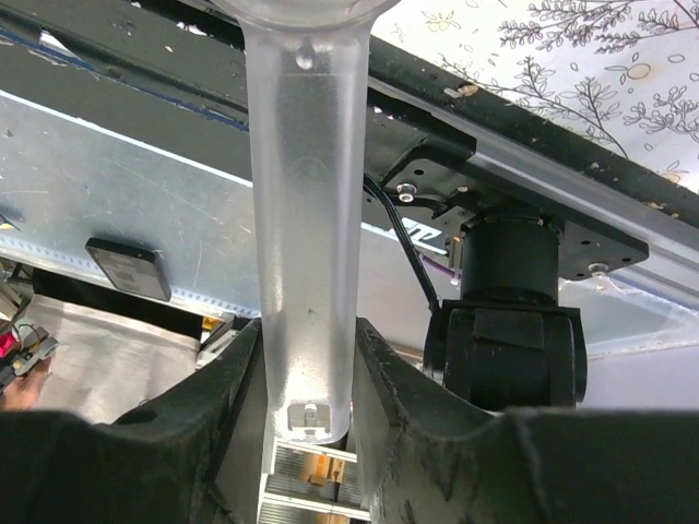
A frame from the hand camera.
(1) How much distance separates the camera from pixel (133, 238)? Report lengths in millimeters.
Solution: 499 mm
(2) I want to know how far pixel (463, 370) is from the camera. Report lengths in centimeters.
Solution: 26.1 cm
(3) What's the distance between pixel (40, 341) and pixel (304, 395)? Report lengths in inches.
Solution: 36.8 in
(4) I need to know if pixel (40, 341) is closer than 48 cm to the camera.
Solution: No
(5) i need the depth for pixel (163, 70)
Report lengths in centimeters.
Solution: 26.8 cm
